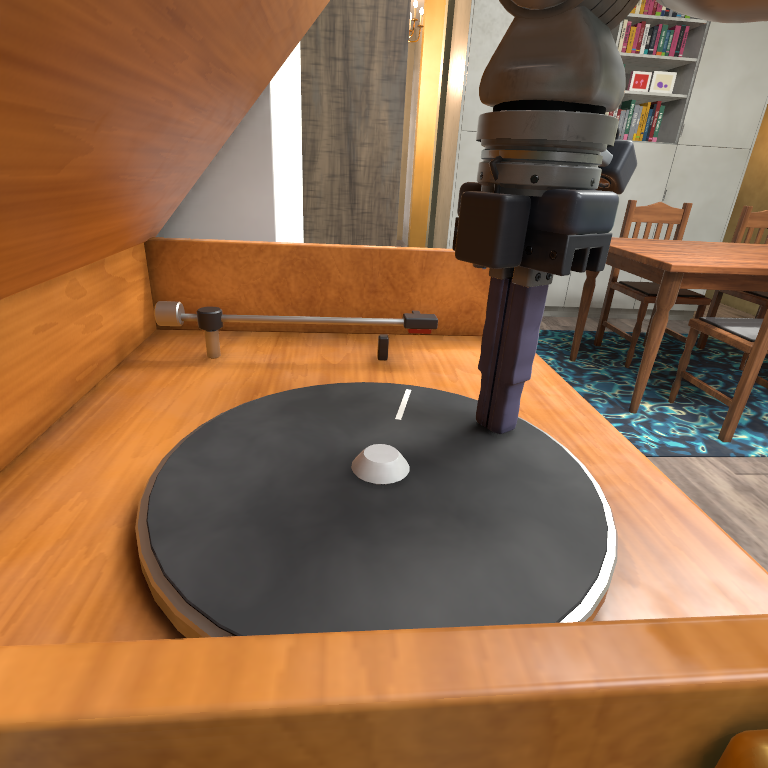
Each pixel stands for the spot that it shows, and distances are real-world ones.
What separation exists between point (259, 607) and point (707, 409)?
2935 mm

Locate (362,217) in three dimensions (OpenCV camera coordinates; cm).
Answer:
(-9.6, -74.0, 214.0)

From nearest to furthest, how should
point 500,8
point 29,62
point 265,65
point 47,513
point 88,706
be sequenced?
point 88,706 → point 29,62 → point 47,513 → point 265,65 → point 500,8

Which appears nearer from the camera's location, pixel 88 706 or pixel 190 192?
pixel 88 706

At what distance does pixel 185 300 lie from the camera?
1.660ft

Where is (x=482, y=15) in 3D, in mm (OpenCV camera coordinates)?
(644, -2411, 3148)

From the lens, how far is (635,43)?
3.312m

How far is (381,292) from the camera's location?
521mm

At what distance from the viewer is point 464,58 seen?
10.752 feet

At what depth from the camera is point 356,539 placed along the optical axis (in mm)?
219

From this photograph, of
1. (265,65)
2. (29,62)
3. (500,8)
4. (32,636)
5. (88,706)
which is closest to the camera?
(88,706)

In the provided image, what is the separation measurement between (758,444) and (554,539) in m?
2.592

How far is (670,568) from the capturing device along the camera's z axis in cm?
23.5

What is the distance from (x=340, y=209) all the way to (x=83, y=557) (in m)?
2.079

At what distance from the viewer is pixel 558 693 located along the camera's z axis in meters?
0.079

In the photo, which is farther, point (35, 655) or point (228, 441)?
point (228, 441)

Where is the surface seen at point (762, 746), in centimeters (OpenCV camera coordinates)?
(6.4, 6.2, 8.2)

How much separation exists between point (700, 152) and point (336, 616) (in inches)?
178.86

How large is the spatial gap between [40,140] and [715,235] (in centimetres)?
474.4

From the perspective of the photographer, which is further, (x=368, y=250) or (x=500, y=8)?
(x=500, y=8)

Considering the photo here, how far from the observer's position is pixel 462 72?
3.327 meters

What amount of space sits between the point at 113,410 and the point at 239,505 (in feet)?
0.572

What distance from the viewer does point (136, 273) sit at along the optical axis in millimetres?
460
